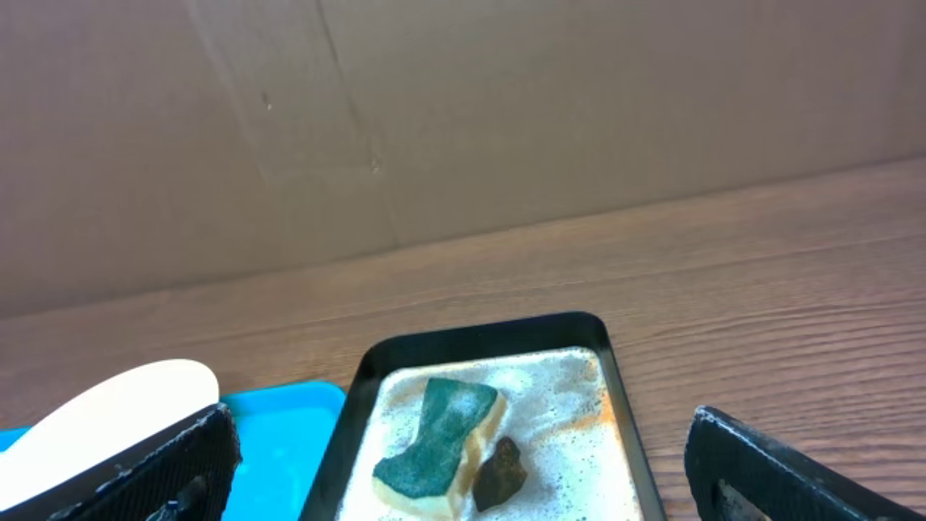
up-down alignment to the green-topped sponge at (423, 478), tool frame (metres; count down as positive) = +0.153
the teal tray at (284, 414) forward separation from fingertips along the gripper's axis (metres) = 0.226
the black tray at (541, 333) L-R distance from jaws (metres; positive means right) = +0.063
the green-topped sponge at (423, 478) offset left or right of the jaws (metres; positive means right) = -0.021
the teal tray at (284, 414) side relative to gripper (left/right) = left
depth to the black tray at (541, 333) (metres) = 0.367
